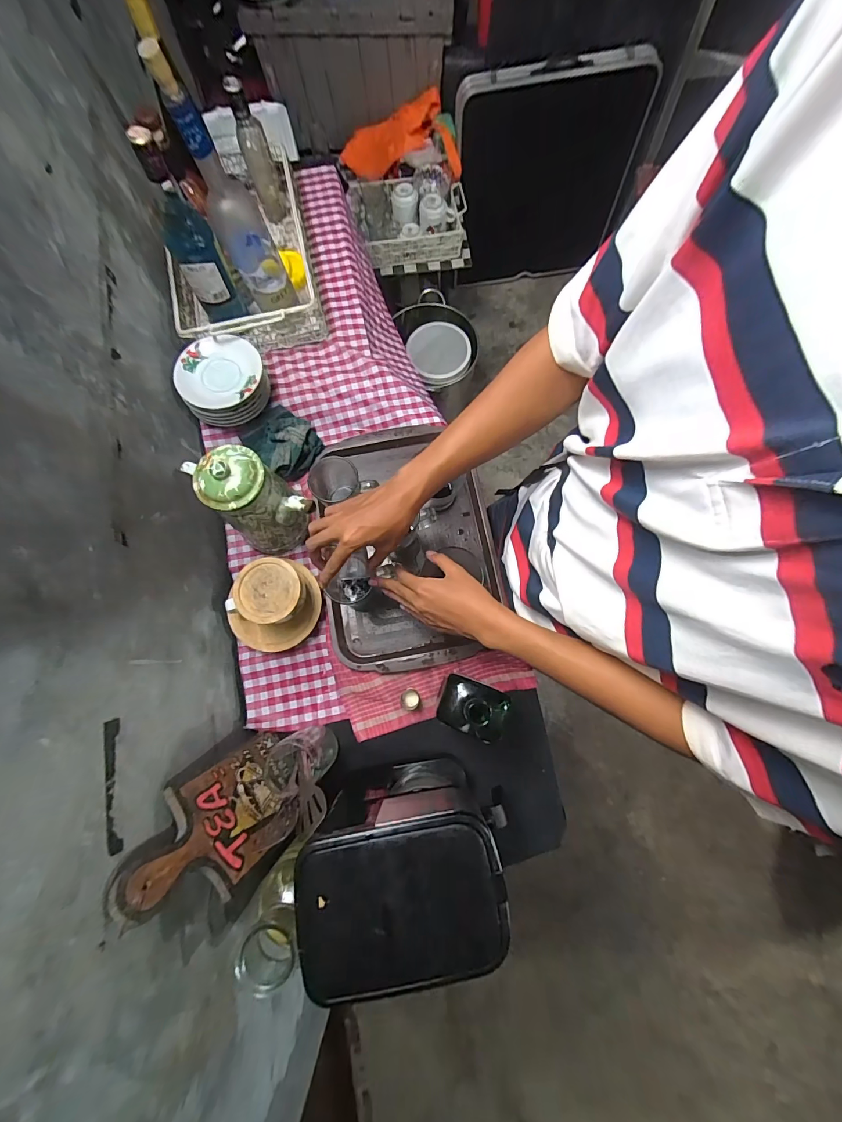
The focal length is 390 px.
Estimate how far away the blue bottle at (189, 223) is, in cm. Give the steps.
Endpoints: (129, 124), (230, 319)
Physical size ≈ 36.0 cm
Apparent size = √((230 − 129)² + (319 − 124)²) = 220 px
Distance from the camera = focal length × physical size / apparent size = 390 × 36.0 / 220 = 63.8 cm
